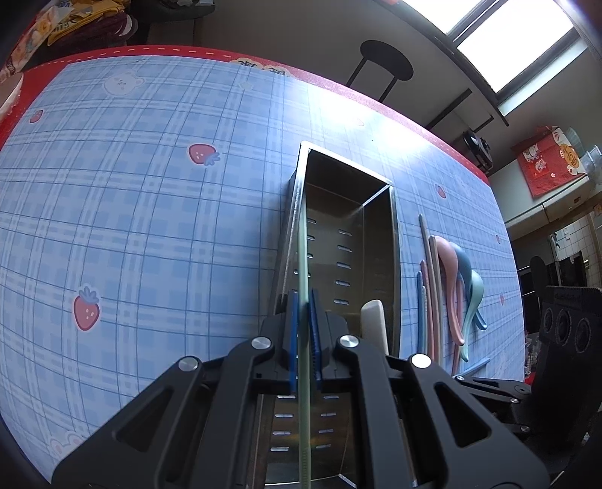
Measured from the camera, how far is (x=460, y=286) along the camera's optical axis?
0.260 metres

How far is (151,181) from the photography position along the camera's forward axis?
153 millimetres

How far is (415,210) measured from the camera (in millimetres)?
277

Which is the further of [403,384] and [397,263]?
[397,263]

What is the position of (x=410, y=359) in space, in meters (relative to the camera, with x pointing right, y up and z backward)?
(0.038, -0.041, -0.067)

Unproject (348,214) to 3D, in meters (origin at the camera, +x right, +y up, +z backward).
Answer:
(0.045, 0.026, -0.220)

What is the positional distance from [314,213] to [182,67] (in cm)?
26.1

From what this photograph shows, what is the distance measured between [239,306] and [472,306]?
30.5 cm

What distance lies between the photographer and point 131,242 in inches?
5.24

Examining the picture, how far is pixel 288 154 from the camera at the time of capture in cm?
21.9

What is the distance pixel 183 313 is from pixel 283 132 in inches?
7.76

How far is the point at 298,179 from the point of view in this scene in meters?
0.159

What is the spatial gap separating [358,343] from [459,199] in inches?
16.34

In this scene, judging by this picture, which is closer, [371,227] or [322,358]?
[322,358]

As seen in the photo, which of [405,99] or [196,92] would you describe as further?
[405,99]

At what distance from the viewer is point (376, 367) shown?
65 mm

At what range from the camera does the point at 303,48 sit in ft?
2.471
